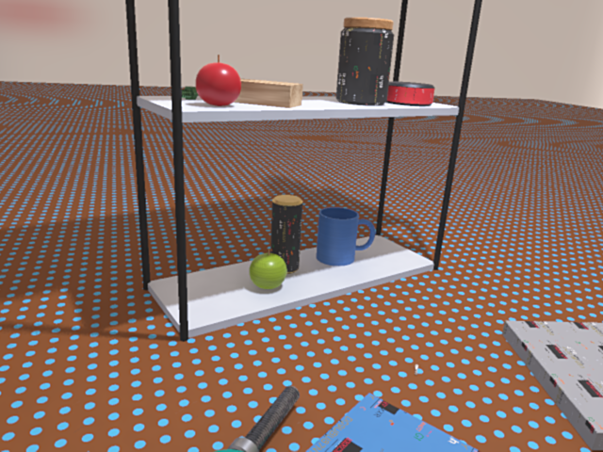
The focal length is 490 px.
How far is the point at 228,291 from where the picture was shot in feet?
2.613

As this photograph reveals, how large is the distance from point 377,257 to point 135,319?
1.532ft

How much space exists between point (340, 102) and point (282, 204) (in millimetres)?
194

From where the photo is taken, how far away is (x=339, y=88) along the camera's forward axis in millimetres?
783

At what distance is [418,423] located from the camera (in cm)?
51.5

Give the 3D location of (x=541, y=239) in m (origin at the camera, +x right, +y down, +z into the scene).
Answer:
(0.572, 0.033, 1.148)

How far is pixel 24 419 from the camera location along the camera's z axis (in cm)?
52.8

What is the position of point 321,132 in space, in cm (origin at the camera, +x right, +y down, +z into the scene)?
(10.4, -48.1, 249.2)

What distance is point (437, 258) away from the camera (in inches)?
37.01

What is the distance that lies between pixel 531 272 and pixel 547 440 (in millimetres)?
490

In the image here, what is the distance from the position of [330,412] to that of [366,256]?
1.454 ft

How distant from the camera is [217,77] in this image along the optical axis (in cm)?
61.7

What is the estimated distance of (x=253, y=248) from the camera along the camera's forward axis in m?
1.006

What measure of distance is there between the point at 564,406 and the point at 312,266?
463 millimetres

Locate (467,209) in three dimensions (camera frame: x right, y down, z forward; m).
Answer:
(0.465, -0.046, 1.349)

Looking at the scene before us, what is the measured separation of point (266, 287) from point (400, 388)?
0.917 ft

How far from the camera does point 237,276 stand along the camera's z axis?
0.850m

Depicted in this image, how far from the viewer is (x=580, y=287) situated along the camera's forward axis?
35.78 inches
